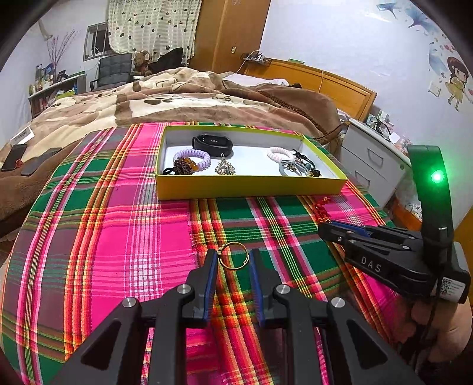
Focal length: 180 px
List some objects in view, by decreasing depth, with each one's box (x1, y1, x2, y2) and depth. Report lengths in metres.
1. brown blanket: [0, 68, 340, 237], 0.849 m
2. gray drawer cabinet: [339, 119, 410, 207], 0.684 m
3. white coil hair tie: [267, 147, 295, 163], 0.325 m
4. black smart band: [192, 134, 233, 158], 0.303 m
5. gray hair tie: [279, 160, 308, 176], 0.295 m
6. purple coil hair tie: [173, 149, 211, 171], 0.244 m
7. brown beaded bracelet: [163, 157, 198, 175], 0.213 m
8. yellow box: [155, 125, 347, 200], 0.202 m

